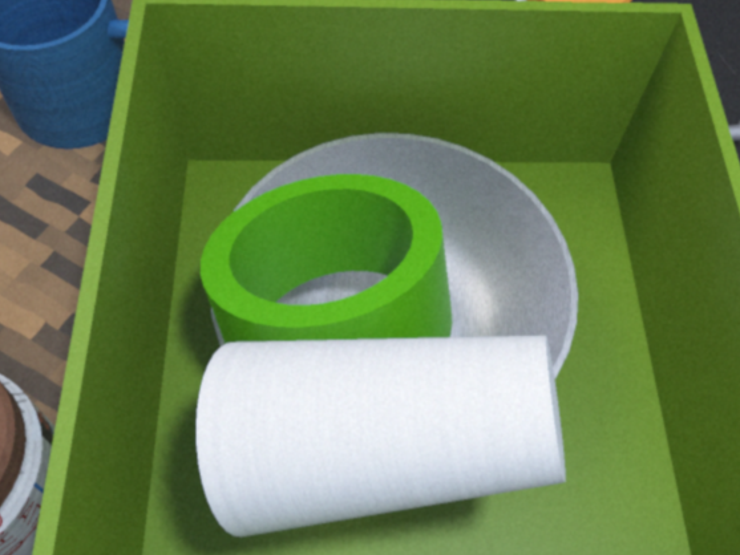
What's the range from the camera to the mug at 57,73?
42 cm
What's the range from the camera to the cup at 372,426?
25 cm
What's the range from the camera to point 288,133?
45 cm
What's the range from the camera to point 570,5?
38 cm
What's the range from the camera to point 569,209?
46 cm
What's the range from the camera to point 110,138?
33 cm
Is point 354,290 at less than 50 cm from the camera? Write 1 for yes and 0 for no.
1
I want to know how far point 642,296 is from the camera.
43 cm
